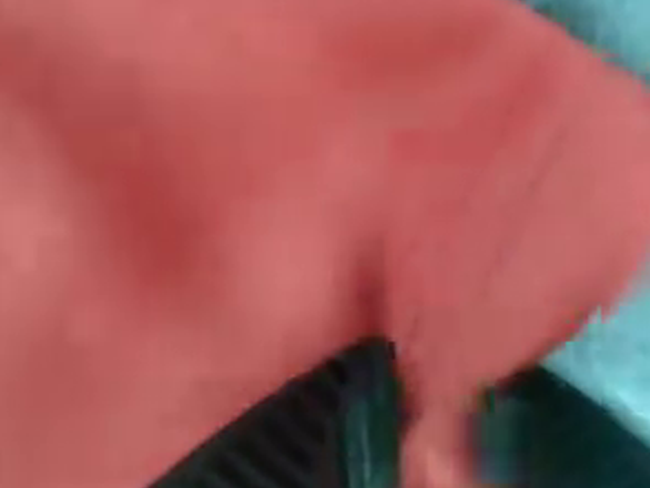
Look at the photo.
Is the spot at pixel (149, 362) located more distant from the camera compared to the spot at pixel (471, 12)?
Yes
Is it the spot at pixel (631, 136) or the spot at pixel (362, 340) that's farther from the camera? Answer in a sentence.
That's the spot at pixel (362, 340).
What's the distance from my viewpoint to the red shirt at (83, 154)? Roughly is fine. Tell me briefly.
12 cm from the camera.
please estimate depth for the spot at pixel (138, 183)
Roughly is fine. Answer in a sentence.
The depth is 12 cm.
